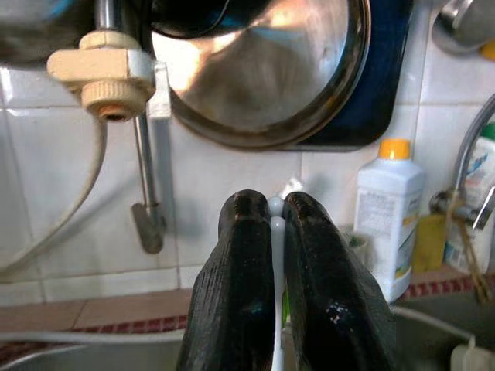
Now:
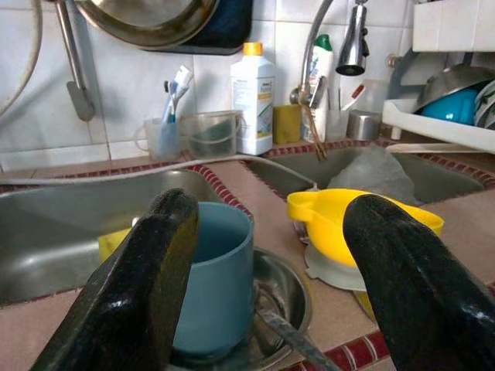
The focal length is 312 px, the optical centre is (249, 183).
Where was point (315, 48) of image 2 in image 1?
[481, 141]
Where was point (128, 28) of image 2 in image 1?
[222, 128]
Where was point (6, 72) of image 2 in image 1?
[63, 183]
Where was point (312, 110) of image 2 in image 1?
[472, 230]
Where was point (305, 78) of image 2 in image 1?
[460, 181]
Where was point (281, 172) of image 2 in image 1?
[421, 324]
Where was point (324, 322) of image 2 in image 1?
out of view
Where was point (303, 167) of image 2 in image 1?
[454, 313]
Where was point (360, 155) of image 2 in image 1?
out of view
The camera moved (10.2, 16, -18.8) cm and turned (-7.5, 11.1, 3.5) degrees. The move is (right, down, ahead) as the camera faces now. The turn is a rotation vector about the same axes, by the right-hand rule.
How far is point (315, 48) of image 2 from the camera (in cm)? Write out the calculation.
In image 1: (481, 141)
Lens distortion: small
With the camera's turn undone = (481, 141) rotated by (7.5, -11.1, -3.5) degrees = (399, 94)
Parallax in x = 399 − 315 = 84 px
Pixels from centre = 399 − 249 = 150 px
Depth = (focal length × move right − pixels from centre × move ahead) / parallax = (312 × 10.2 − 150 × (-18.8)) / 84 = (3182.4 − (-2820)) / 84 = 6002.4 / 84 = 71.5 cm
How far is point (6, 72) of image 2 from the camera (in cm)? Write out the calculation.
In image 1: (63, 183)
Lens distortion: small
With the camera's turn undone = (63, 183) rotated by (7.5, -11.1, -3.5) degrees = (-34, 154)
Parallax in y = 154 − 72 = 82 px
Pixels from centre = 154 − 183 = -29 px
Depth = (focal length × move down − pixels from centre × move ahead) / parallax = (312 × 16 − (-29) × (-18.8)) / 82 = (4992 − 545.2) / 82 = 4446.8 / 82 = 54.2 cm
